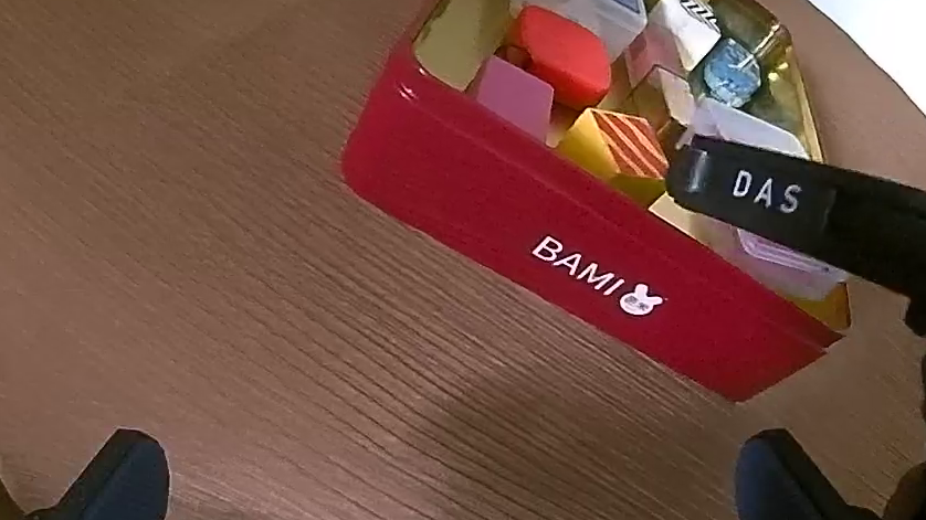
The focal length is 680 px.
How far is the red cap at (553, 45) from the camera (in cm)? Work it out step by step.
Actual size ≈ 5.7 cm
Opposite edges: (520, 12), (604, 95)
Apparent size = sqrt((604 - 520)^2 + (95 - 12)^2) = 118 px
Distance = focal length * actual size / apparent size = 680 * 5.7 / 118 = 32.8 cm
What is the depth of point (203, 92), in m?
0.240
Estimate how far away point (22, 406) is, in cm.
17.3
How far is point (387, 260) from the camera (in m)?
0.236
